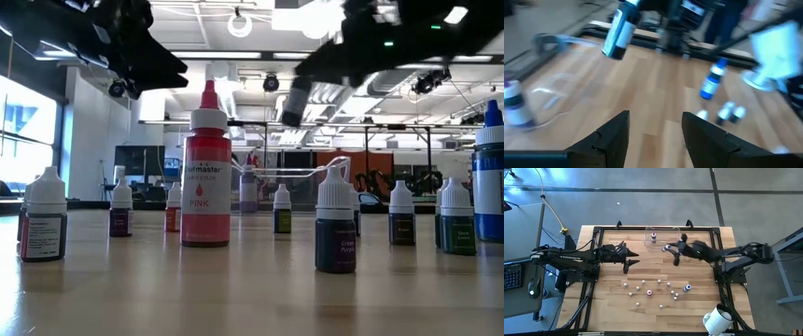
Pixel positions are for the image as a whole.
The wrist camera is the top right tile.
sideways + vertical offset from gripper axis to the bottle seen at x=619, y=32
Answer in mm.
49 millimeters left; 55 millimeters up
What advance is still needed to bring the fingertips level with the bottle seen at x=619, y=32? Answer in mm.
167 millimeters
